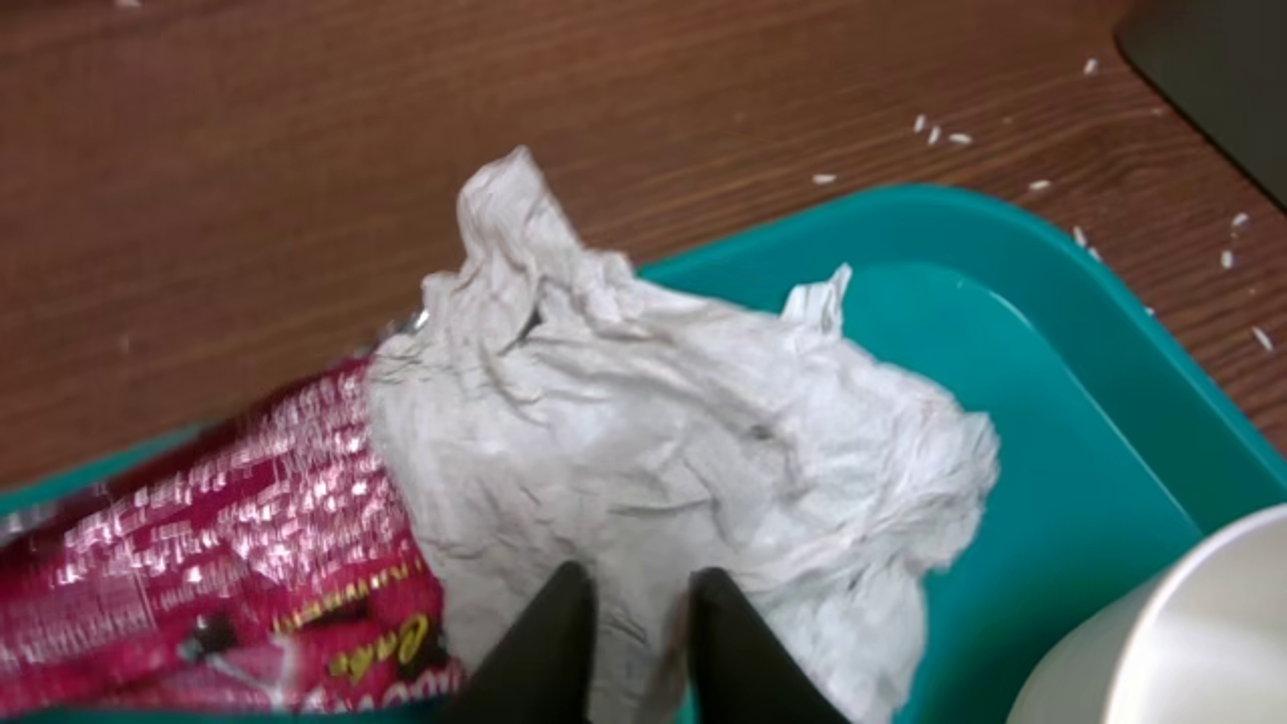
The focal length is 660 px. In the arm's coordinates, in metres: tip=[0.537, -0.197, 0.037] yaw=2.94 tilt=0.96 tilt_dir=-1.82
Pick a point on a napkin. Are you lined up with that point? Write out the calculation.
Napkin: at (666, 421)
Where the gripper would land if lowered vertically: (636, 600)
Gap right in the picture ≈ 0.005 m
Gap up in the picture ≈ 0.030 m
Picture right, in the arm's axes = (cos(yaw), sin(yaw)) = (cos(2.94), sin(2.94)) = (-0.980, 0.200)
Picture up, in the arm's axes = (-sin(yaw), cos(yaw)) = (-0.200, -0.980)
Move = gap right × picture right + gap up × picture up = 0.005 × (-0.980, 0.200) + 0.030 × (-0.200, -0.980) = (-0.011, -0.028) m
Target = tip + move = (0.537, -0.197) + (-0.011, -0.028) = (0.526, -0.225) m
Distance to move = √((-0.011)² + (-0.028)²) = 0.030 m
Lined up (within 0.02 m)? 0.030 ≥ 0.02, so no
